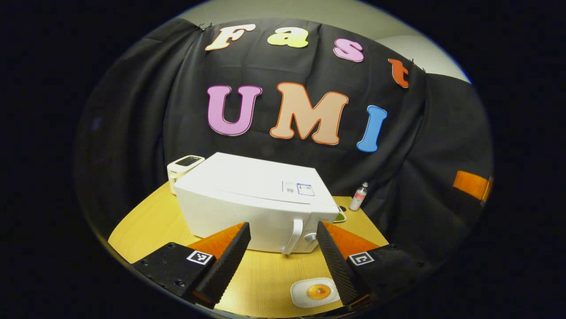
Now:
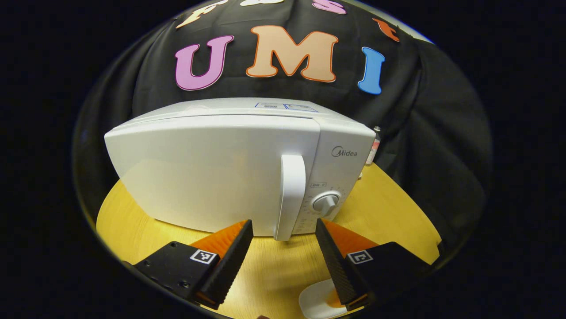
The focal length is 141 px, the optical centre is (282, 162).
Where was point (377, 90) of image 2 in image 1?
[373, 148]
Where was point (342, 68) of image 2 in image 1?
[347, 129]
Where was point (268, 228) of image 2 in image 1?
[279, 248]
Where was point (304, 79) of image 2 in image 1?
[314, 142]
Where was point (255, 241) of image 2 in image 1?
[267, 256]
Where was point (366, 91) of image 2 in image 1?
[363, 151]
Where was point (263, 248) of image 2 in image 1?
[272, 258]
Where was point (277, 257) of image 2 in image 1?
[280, 264]
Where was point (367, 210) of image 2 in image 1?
hidden
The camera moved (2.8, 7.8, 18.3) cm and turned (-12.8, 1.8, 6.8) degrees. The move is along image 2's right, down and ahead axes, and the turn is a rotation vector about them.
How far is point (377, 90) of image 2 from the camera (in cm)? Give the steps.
Match in image 1: (373, 148)
Lens distortion: too large to triangulate
Estimated depth: about 45.6 cm
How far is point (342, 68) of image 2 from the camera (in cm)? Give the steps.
Match in image 1: (347, 129)
Lens distortion: too large to triangulate
Estimated depth: about 40.8 cm
